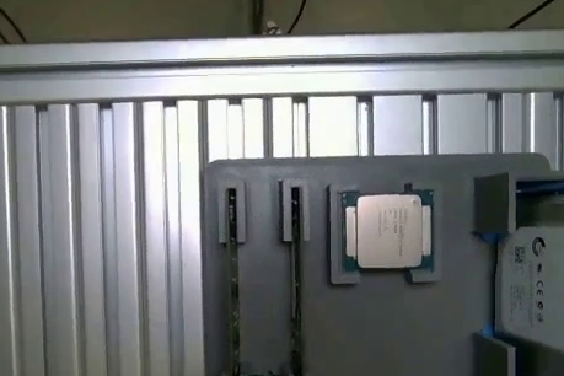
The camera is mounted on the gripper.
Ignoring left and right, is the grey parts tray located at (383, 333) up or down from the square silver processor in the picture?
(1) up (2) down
(2) down
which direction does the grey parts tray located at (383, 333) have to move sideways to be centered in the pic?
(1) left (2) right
(1) left
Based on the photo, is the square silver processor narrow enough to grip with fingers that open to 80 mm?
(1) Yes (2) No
(1) Yes
